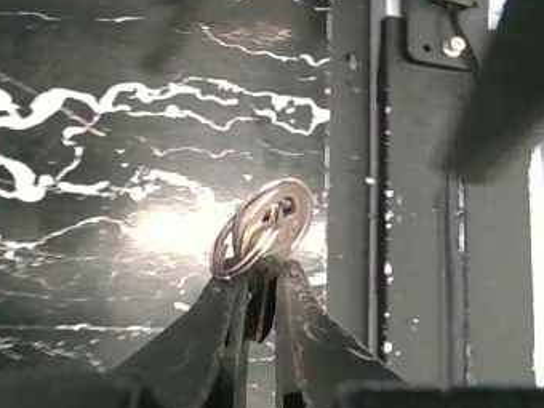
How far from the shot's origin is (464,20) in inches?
17.44

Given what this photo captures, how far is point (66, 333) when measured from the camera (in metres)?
0.337

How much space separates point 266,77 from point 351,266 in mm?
134

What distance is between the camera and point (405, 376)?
3.13 inches

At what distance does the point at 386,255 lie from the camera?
41.2cm

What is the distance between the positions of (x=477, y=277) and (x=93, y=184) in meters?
0.263

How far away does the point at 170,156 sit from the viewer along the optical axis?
1.207ft

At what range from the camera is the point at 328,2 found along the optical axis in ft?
1.369

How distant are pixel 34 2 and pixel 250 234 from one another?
285 mm

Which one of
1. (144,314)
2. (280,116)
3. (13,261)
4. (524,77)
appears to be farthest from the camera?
(280,116)

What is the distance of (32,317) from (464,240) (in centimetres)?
28.1

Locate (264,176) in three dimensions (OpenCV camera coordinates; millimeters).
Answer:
(-5, -17, 388)

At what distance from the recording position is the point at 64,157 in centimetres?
34.6

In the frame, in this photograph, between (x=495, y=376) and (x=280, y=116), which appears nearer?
(x=280, y=116)

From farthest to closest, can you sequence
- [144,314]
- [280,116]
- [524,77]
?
1. [280,116]
2. [144,314]
3. [524,77]

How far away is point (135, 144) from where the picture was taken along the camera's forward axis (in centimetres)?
36.1

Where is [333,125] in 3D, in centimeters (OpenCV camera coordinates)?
(4.1, -5.3, 42.1)

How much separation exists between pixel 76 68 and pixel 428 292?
0.866ft

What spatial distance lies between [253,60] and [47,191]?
0.490 feet

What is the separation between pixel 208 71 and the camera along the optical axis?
382mm

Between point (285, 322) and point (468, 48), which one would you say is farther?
point (468, 48)

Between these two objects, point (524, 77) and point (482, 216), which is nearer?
point (524, 77)

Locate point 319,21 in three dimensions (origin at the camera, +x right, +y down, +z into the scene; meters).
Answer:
(0.031, -0.122, 0.414)
